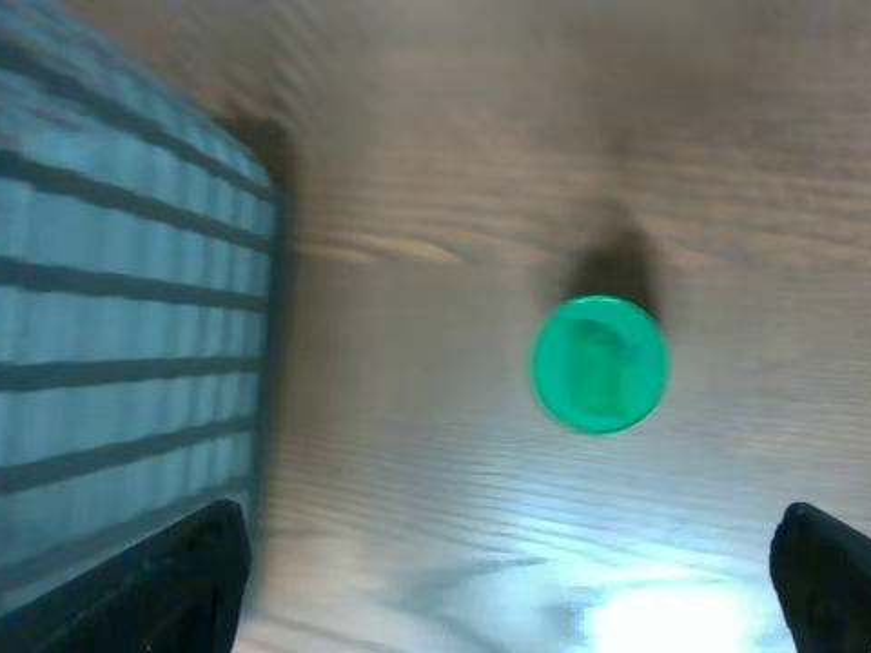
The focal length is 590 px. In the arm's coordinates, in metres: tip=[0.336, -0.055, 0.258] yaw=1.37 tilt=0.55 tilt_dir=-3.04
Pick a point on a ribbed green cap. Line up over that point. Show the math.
Ribbed green cap: at (599, 350)
Going straight down, the gripper lands at: (575, 425)
Error right in the picture ≈ 0.011 m
Error up in the picture ≈ 0.035 m
Picture right, in the arm's axes = (cos(yaw), sin(yaw)) = (cos(1.37), sin(1.37)) = (0.199, 0.980)
Picture up, in the arm's axes = (-sin(yaw), cos(yaw)) = (-0.980, 0.199)
Move = error right × picture right + error up × picture up = 0.011 × (0.199, 0.980) + 0.035 × (-0.980, 0.199) = (-0.032, 0.018) m
New position = tip + move = (0.336, -0.055) + (-0.032, 0.018) = (0.304, -0.037) m
Distance to move = √((-0.032)² + 0.018²) = 0.037 m
Lined up to begin with (within 0.02 m)? 0.037 ≥ 0.02, so no
